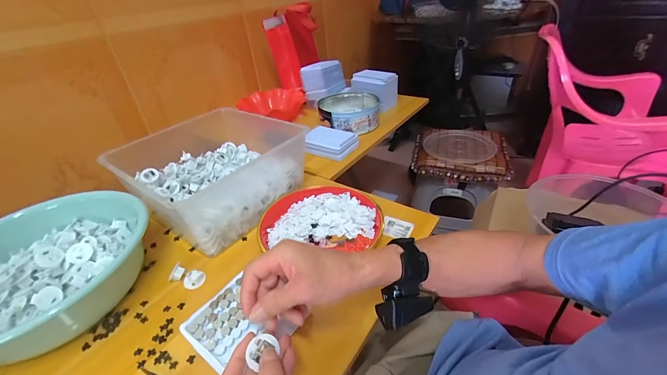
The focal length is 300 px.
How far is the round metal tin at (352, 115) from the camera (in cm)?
93.5
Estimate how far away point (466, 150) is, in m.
1.02
